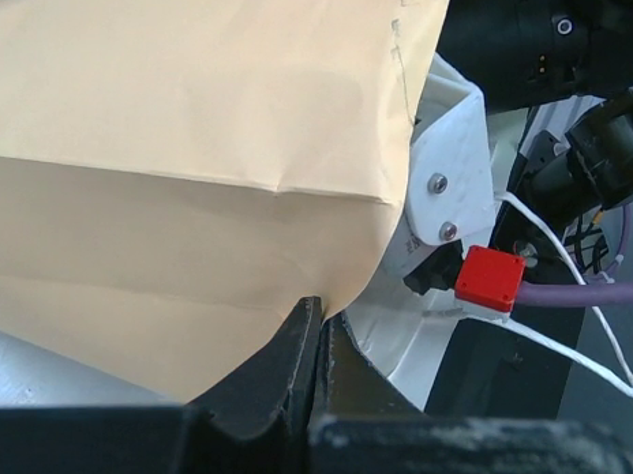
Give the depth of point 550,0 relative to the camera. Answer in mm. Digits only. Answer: 192
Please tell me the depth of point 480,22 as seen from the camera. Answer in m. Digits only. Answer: 0.197
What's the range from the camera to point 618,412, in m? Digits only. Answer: 0.478
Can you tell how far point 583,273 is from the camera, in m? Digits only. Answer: 0.531
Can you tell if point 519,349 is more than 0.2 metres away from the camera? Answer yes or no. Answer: yes
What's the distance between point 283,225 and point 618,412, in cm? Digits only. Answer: 47.6
